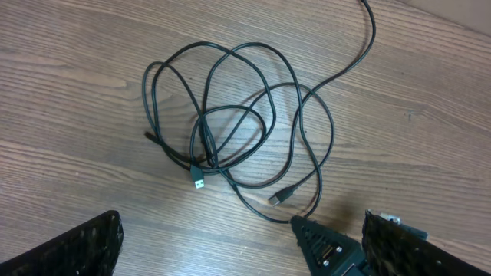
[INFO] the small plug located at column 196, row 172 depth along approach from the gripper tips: 23 cm
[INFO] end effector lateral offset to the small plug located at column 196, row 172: left: 7 cm
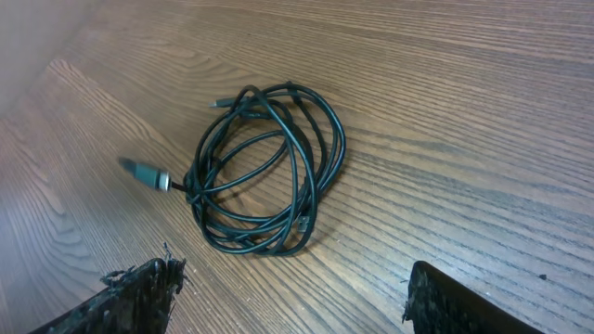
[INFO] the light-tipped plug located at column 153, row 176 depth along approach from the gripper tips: 23 cm
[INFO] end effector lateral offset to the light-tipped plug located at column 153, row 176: left: 16 cm
